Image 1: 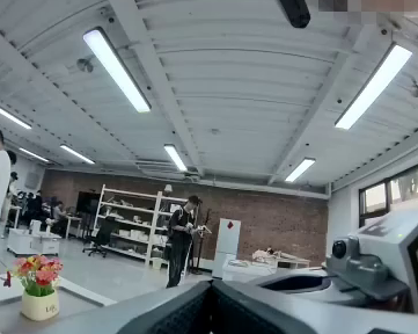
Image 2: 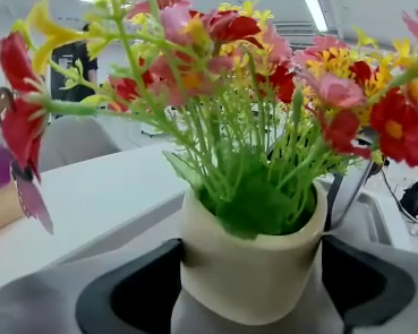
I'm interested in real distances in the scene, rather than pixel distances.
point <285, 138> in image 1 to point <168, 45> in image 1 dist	7.7 ft.
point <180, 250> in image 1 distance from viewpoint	9.2 ft.
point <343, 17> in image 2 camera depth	6.2 ft.
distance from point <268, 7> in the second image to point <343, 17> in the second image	4.9 ft.
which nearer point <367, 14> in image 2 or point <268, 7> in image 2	Point <367, 14> in image 2.
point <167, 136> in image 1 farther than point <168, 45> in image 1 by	6.1 ft.
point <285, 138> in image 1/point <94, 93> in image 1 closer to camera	Point <94, 93> in image 1.
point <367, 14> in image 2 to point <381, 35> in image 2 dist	3.0 ft.
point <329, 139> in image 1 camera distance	9.1 ft.
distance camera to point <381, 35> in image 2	5.9 ft.
